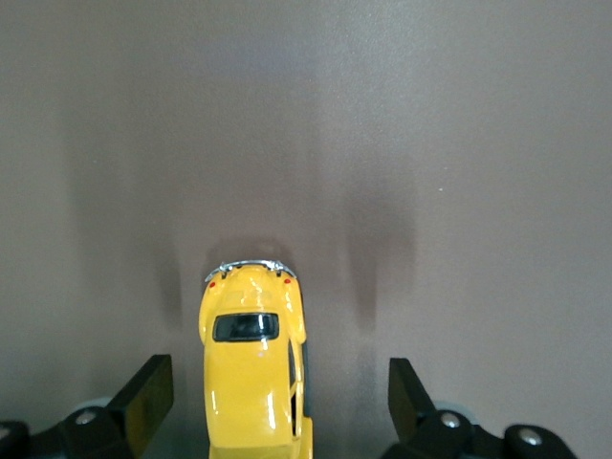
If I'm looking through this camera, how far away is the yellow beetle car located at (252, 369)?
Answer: ~149 millimetres.
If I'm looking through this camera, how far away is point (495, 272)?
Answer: ~180 millimetres.
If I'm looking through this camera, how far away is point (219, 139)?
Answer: ~175 millimetres.
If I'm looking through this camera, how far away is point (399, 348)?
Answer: ~183 millimetres.
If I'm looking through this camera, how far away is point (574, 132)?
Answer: ~174 millimetres.
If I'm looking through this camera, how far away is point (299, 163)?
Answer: ~176 millimetres.
